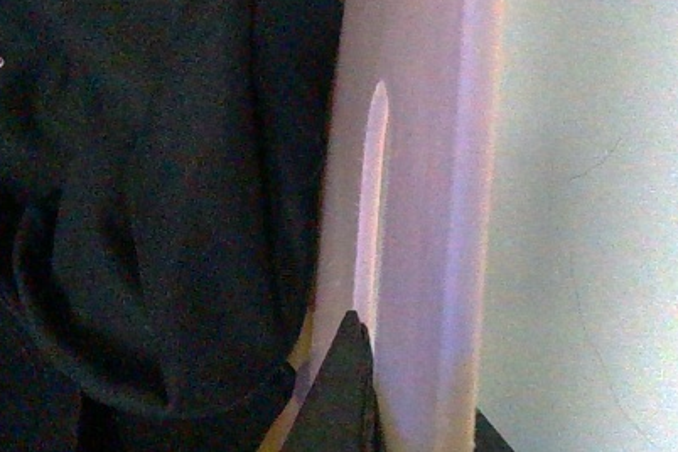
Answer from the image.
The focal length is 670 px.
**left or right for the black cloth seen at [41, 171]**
left

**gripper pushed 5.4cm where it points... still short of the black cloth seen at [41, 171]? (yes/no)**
yes

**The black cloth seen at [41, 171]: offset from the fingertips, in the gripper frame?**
9.4cm left; 3.9cm down; 11.7cm forward

